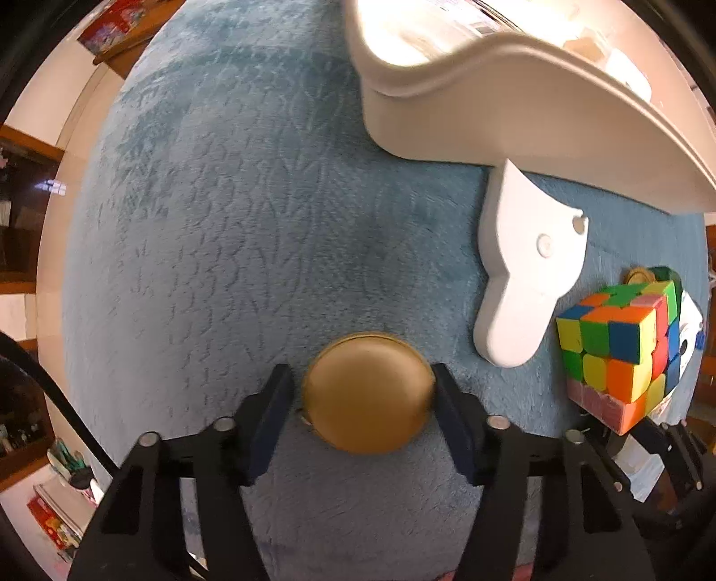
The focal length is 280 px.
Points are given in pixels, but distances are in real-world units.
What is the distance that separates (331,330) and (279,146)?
84 millimetres

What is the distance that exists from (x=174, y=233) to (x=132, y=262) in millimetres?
33

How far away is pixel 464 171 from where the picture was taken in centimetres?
10.8

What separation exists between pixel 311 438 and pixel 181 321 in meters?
0.080

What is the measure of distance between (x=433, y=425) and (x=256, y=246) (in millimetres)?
109

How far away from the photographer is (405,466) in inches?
4.40

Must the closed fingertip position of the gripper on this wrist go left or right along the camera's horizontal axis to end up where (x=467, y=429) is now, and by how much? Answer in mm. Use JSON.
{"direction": "right", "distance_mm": 32}

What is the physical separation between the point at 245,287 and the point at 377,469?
10.2 centimetres

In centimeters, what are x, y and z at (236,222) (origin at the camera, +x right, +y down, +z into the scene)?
(-5.2, -3.3, 10.6)

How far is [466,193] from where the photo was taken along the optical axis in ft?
0.354

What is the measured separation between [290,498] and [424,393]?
9.1cm

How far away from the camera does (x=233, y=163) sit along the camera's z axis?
10.5 centimetres

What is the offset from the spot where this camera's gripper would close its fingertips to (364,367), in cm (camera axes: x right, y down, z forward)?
(0.2, -1.0, -3.4)

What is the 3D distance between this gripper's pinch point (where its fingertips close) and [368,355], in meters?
0.037

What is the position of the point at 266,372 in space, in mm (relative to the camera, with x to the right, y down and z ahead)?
(-39, 31, 109)

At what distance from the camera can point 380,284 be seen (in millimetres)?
109

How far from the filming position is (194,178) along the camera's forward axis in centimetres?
10.5

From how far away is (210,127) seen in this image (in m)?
0.103

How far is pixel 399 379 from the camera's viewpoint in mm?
96

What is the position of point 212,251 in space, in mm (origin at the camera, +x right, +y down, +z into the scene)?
(-64, -21, 107)

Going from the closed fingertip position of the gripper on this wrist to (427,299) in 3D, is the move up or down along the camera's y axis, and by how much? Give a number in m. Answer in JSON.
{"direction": "up", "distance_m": 0.035}

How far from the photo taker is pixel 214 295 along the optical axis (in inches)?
4.23
